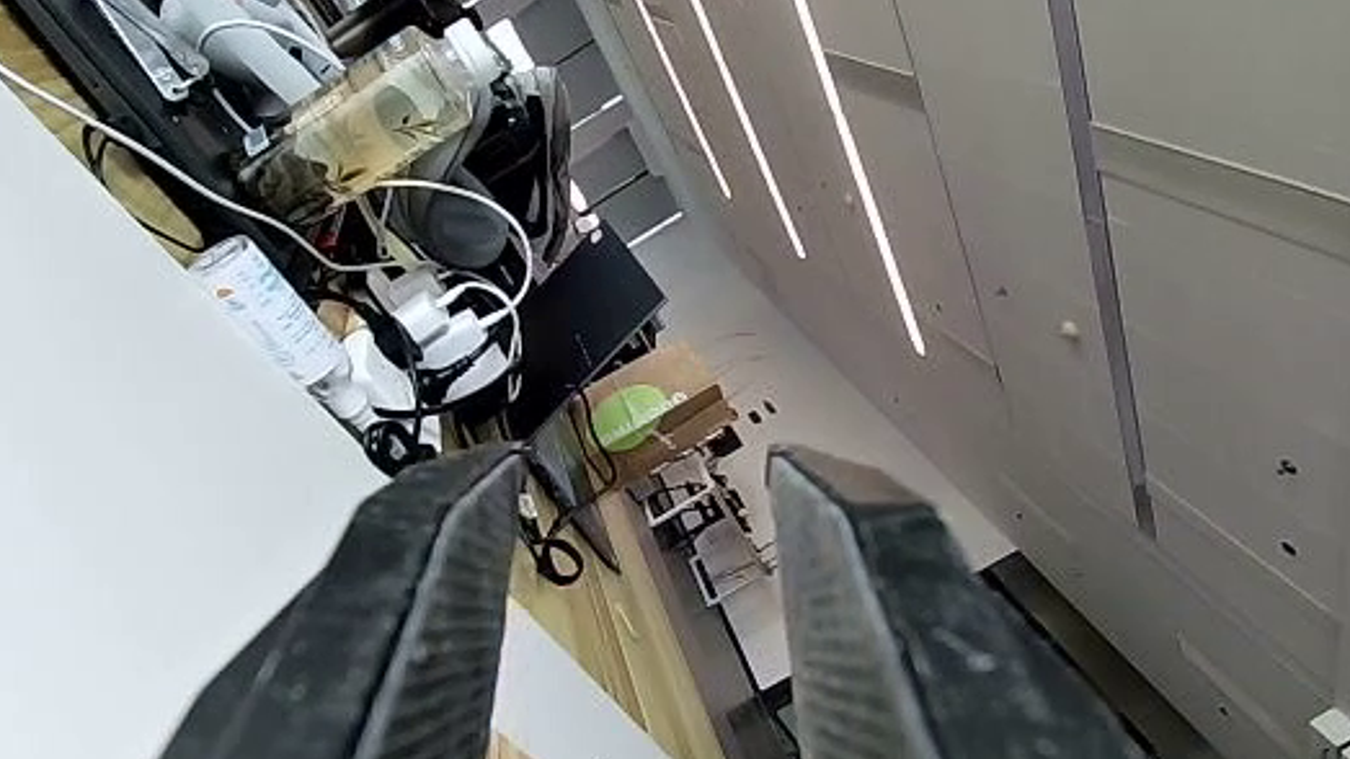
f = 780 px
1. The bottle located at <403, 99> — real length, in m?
About 0.177 metres.
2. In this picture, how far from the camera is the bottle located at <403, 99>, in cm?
I'd estimate 50.0 centimetres.
